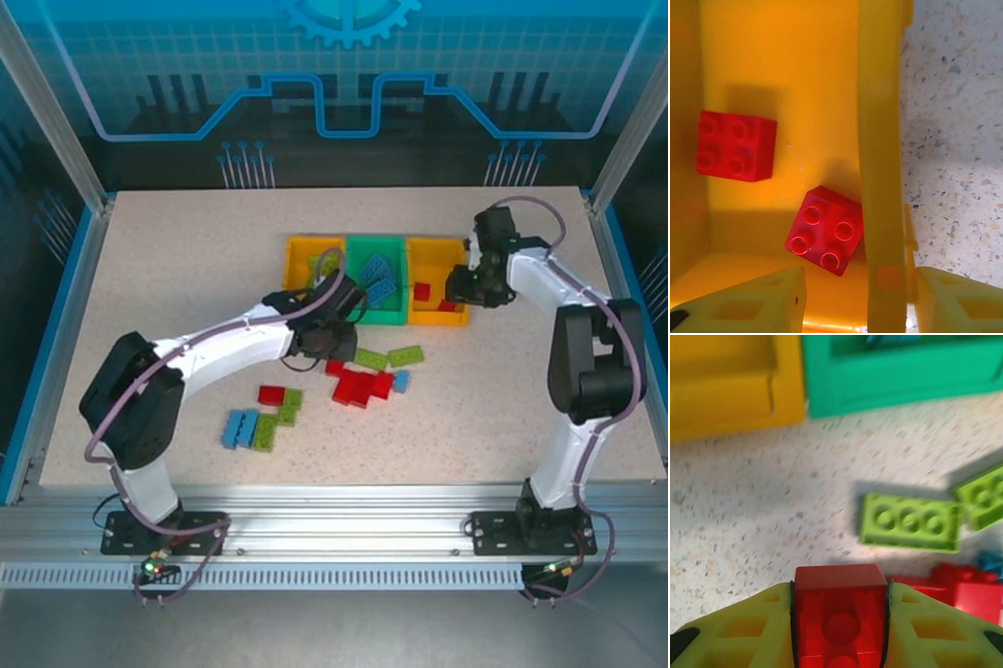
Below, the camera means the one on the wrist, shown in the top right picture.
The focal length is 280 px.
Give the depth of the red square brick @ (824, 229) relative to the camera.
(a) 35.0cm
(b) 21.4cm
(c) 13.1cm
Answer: (c)
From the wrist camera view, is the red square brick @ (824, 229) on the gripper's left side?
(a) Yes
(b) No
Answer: (a)
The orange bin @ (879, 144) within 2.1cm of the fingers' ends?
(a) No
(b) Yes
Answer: (a)
